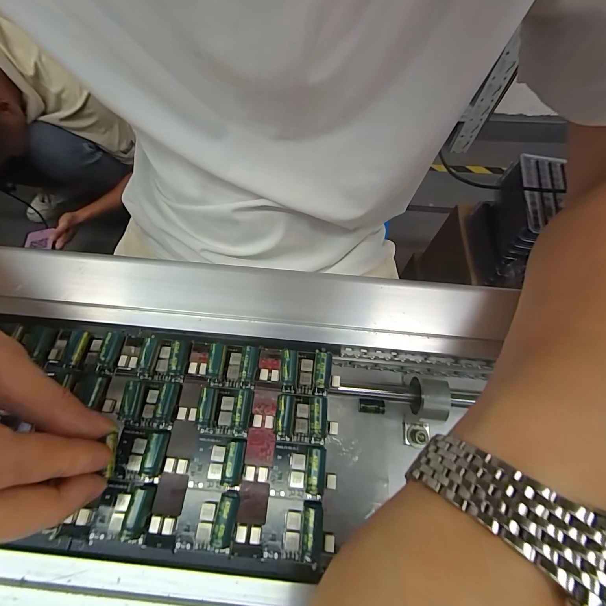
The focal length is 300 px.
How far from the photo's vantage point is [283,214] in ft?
1.026

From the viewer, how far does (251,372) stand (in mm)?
170

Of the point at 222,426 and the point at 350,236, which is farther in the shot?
the point at 350,236

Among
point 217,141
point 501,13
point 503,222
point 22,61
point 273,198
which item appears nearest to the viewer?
point 501,13

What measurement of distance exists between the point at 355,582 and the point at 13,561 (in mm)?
159

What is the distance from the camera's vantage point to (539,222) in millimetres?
460

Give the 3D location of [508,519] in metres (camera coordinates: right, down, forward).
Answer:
(0.053, 0.056, 0.077)

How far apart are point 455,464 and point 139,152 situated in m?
0.463

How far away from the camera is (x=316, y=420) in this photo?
0.160m

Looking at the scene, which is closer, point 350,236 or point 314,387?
point 314,387

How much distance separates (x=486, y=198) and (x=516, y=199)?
0.272 feet

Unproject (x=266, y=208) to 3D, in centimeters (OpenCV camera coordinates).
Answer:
(-3.7, -9.7, 30.4)

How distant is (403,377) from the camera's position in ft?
0.908

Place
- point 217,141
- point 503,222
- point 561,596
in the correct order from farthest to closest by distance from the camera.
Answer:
1. point 503,222
2. point 217,141
3. point 561,596

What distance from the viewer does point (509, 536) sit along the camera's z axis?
0.074 metres

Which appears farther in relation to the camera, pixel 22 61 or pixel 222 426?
pixel 22 61

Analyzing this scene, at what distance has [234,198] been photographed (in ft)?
0.975

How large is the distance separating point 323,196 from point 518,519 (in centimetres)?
25.6

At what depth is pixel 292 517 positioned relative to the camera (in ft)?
0.479

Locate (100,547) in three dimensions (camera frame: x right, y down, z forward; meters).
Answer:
(-0.097, 0.118, 0.142)

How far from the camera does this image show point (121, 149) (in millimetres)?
807

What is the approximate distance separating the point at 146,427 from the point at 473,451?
160 mm

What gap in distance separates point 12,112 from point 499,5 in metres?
0.897
